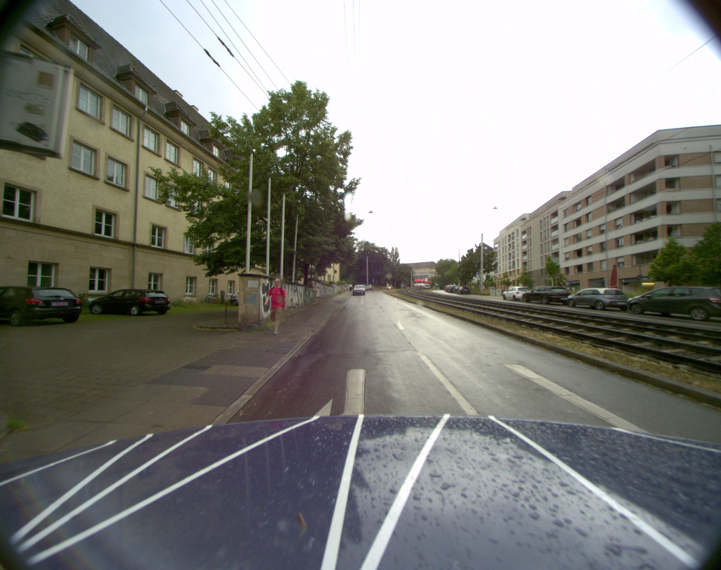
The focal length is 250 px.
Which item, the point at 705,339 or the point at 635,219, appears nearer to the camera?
the point at 705,339

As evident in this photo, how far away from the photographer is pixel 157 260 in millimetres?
20559

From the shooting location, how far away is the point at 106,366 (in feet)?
17.1

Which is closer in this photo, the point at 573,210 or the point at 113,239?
the point at 113,239

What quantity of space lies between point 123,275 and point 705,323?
33.4m

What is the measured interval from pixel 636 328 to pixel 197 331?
16.6m

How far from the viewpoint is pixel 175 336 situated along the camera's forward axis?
852 centimetres

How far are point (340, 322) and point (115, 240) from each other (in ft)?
58.3

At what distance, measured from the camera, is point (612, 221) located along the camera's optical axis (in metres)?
38.7

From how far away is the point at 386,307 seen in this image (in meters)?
18.7

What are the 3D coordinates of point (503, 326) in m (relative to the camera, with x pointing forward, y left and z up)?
(9.19, -5.14, -1.40)

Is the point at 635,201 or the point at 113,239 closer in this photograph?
the point at 113,239

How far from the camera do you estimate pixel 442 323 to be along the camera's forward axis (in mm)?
10777

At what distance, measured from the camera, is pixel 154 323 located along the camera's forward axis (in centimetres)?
1212

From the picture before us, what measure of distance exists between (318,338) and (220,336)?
323 centimetres

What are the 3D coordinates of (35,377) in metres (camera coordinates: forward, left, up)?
(4.56, 5.88, -1.61)

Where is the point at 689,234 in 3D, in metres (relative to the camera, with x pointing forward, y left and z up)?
(30.51, -39.46, 6.38)

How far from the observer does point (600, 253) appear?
135 feet

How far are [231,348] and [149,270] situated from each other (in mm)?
19200

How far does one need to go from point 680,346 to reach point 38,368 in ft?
49.9

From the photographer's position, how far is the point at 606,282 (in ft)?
131

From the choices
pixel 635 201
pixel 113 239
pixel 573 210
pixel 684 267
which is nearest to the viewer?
pixel 113 239

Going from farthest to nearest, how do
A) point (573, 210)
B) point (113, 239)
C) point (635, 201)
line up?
point (573, 210), point (635, 201), point (113, 239)
